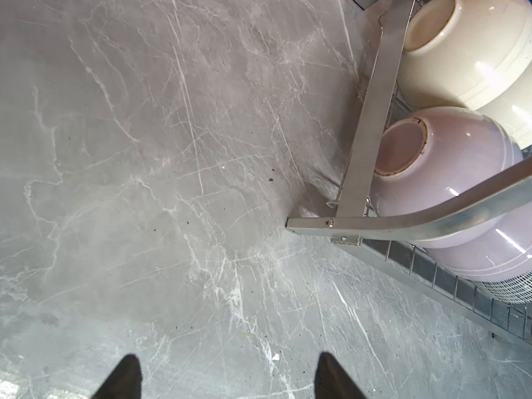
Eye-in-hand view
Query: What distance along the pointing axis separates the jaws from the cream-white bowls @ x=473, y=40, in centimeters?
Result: That'd be 21.6 cm.
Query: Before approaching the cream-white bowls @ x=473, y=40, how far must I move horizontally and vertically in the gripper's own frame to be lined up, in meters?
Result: Shift 0.195 m right and 0.075 m up.
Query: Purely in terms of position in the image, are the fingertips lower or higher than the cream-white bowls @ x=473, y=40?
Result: The fingertips are lower in the image.
